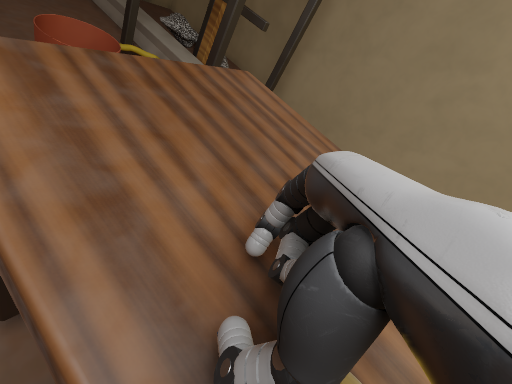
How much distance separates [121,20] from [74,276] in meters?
2.42

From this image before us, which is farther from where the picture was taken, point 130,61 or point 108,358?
point 130,61

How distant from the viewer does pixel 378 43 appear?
77.54 inches

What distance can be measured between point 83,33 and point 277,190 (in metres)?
1.46

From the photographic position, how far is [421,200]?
89 millimetres

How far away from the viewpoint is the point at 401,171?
6.880ft

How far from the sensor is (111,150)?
27.7 cm

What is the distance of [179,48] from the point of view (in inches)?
77.94

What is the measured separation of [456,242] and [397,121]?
89.15 inches

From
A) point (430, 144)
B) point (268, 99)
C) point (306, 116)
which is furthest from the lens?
point (306, 116)

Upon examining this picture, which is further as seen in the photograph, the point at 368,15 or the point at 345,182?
the point at 368,15

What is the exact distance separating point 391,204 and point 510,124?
7.322ft

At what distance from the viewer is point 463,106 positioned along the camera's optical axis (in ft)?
5.83

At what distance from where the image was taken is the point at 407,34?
6.086 feet

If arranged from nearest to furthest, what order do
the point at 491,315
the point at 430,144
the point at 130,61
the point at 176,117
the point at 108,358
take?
the point at 491,315 → the point at 108,358 → the point at 176,117 → the point at 130,61 → the point at 430,144

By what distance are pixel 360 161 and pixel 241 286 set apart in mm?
154

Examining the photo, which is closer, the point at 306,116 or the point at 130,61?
the point at 130,61

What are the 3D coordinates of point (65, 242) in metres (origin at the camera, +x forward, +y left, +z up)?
(0.193, 0.137, -0.036)

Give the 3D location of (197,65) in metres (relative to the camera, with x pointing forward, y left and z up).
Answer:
(0.556, 0.121, 0.261)

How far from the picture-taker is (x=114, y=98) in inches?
13.47

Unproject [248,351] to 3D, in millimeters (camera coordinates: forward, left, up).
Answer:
(150, 4, -89)

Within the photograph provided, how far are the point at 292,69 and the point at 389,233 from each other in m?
2.59

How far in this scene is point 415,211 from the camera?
3.44 inches
